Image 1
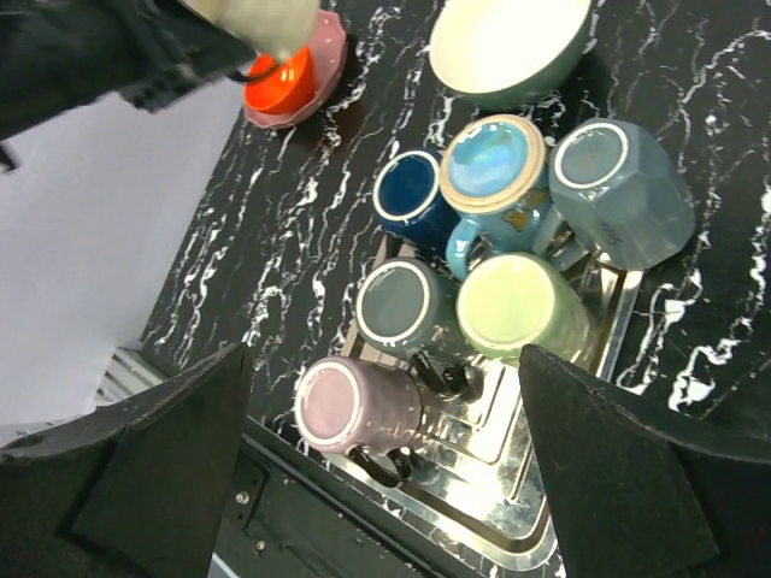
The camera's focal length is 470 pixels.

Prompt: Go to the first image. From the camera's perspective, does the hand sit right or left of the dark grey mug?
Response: Left.

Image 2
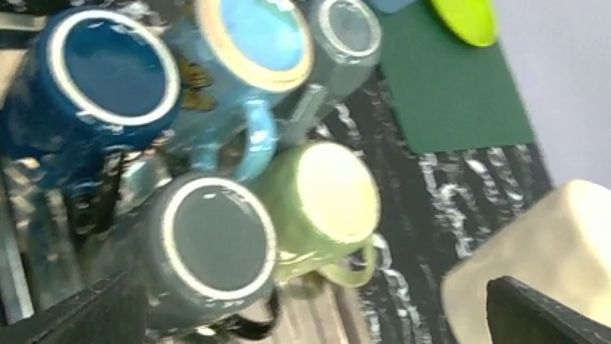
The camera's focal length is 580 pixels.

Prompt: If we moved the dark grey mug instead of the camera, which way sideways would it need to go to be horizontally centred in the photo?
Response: Right.

